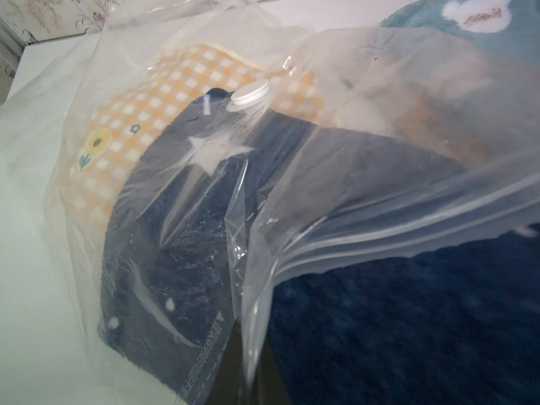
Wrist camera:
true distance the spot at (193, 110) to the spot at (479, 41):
32.5 centimeters
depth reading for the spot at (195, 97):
25.1 centimeters
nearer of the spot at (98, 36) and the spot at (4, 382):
the spot at (4, 382)
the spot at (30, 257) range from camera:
25.2 centimeters
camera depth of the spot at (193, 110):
23.9 centimeters
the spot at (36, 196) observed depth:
28.0 centimeters
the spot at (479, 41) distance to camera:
27.1 centimeters
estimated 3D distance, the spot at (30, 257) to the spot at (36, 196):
8.0 centimeters
